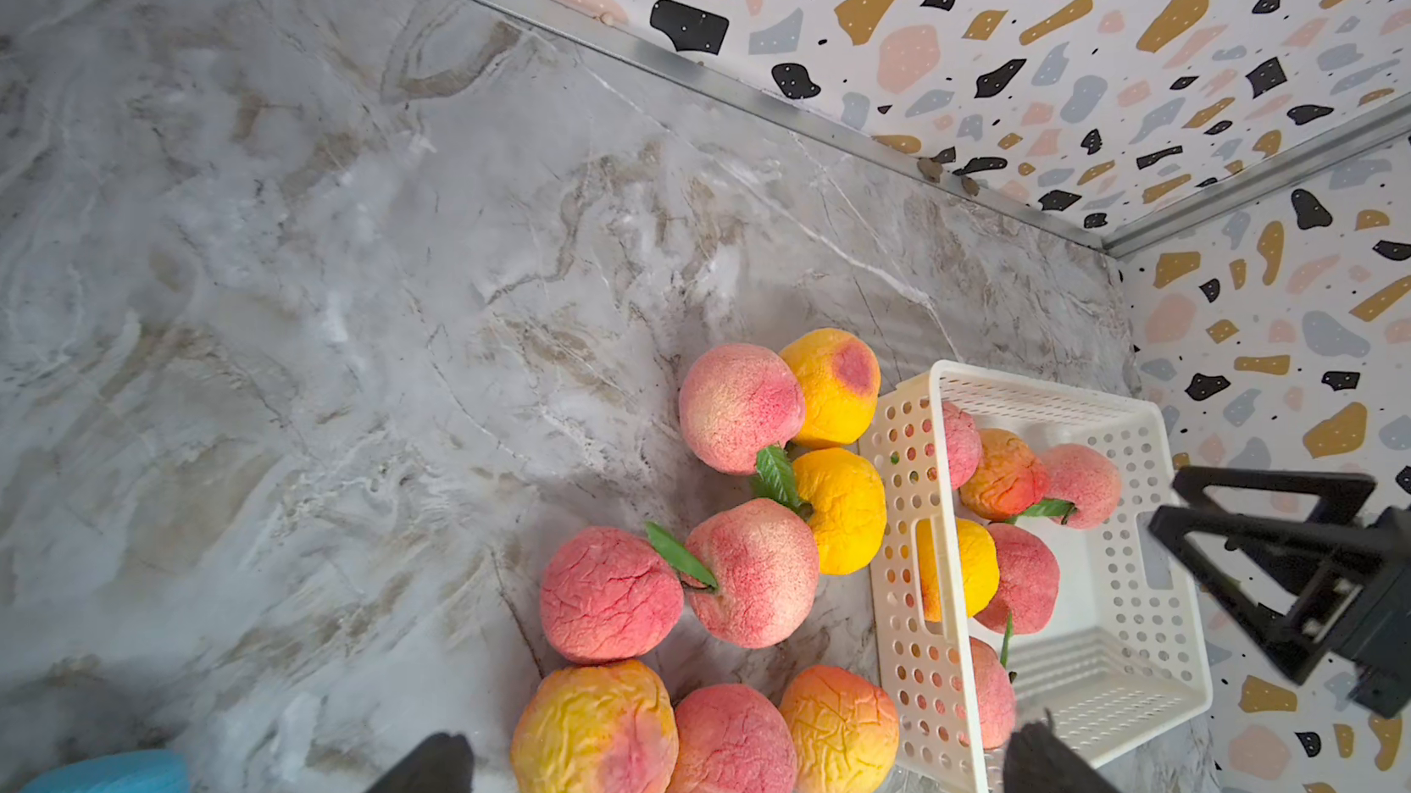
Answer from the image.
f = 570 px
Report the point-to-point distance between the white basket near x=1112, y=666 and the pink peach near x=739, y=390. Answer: 516 millimeters
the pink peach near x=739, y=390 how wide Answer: 67 millimeters
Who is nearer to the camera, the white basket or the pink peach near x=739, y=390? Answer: the pink peach
